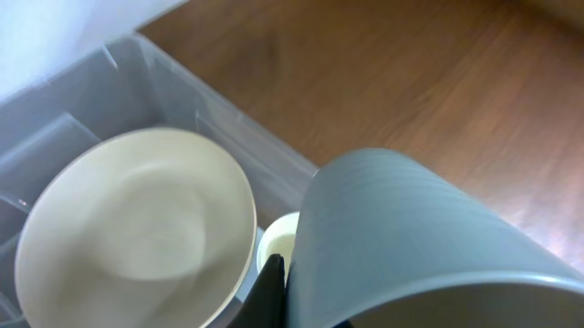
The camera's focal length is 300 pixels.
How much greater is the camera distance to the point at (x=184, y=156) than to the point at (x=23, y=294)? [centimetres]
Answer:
The difference in camera distance, the point at (x=184, y=156) minus the point at (x=23, y=294), is 8.2cm.
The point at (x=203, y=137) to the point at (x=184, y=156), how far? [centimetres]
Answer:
The distance separating the point at (x=203, y=137) and the point at (x=184, y=156) is roughly 3.0cm.
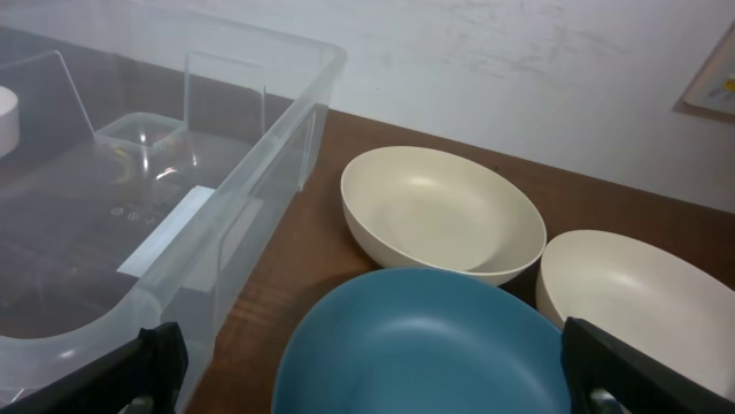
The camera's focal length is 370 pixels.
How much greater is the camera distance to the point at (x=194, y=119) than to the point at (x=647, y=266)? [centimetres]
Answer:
The difference in camera distance, the point at (x=194, y=119) minus the point at (x=647, y=266), is 9.6cm.
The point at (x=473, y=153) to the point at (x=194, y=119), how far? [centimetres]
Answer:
The distance separating the point at (x=473, y=153) and the point at (x=194, y=119) is roughly 40.0cm.
